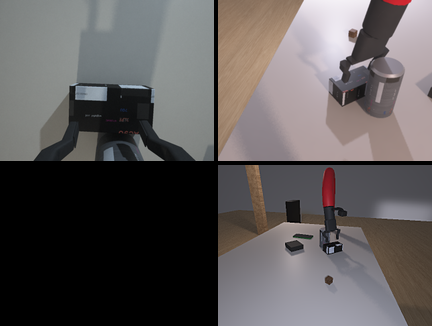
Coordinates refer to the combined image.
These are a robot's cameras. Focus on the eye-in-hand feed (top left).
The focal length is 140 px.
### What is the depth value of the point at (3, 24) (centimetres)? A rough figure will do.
21 centimetres

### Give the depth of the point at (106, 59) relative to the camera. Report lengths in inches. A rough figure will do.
9 inches

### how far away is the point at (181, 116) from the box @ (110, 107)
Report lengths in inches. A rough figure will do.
5 inches

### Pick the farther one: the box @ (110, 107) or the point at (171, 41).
the point at (171, 41)

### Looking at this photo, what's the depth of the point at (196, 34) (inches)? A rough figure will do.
9 inches

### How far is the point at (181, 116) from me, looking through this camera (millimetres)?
226 millimetres

